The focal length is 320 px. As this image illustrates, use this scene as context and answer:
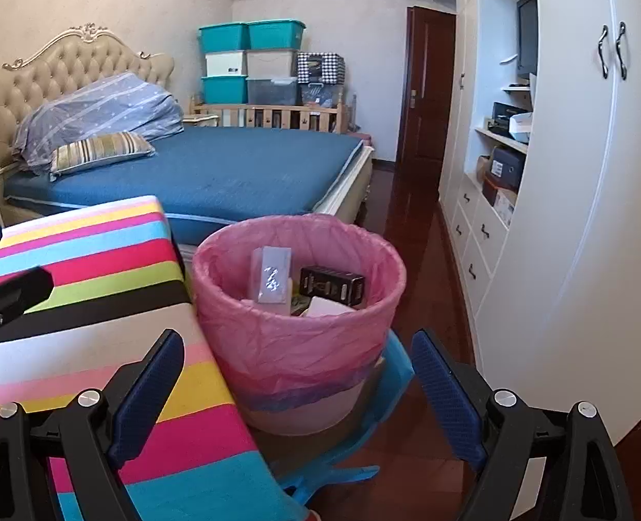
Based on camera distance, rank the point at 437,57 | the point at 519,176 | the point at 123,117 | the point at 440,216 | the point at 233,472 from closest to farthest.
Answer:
the point at 233,472 < the point at 519,176 < the point at 123,117 < the point at 440,216 < the point at 437,57

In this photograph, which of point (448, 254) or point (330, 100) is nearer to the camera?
point (448, 254)

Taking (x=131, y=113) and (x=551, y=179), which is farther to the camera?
(x=131, y=113)

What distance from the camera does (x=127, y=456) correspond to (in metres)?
0.06

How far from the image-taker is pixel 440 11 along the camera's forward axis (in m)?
2.70

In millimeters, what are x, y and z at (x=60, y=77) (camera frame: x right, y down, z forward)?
(-1831, -1302, 1401)

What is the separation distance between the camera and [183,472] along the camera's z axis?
0.16 meters

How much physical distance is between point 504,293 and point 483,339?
20.7 cm

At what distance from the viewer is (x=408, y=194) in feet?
10.24

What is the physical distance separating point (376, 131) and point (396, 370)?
3.85 meters

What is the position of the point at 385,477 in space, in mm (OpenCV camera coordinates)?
(206, 647, 777)

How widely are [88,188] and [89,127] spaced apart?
80.2cm

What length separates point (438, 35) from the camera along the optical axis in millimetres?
2852

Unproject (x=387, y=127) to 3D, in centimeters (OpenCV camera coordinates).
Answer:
(87.6, -168.8, 376.8)

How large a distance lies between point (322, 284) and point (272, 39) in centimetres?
335.6

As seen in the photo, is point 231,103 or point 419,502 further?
point 231,103

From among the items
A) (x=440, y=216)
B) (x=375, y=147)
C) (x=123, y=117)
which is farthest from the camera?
(x=375, y=147)

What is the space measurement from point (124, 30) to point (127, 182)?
2.20 meters

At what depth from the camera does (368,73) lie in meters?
3.47

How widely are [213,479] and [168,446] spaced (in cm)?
3.9

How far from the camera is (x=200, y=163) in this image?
4.139 feet

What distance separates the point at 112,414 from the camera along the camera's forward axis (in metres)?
0.06

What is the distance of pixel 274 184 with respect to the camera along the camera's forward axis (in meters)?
1.05
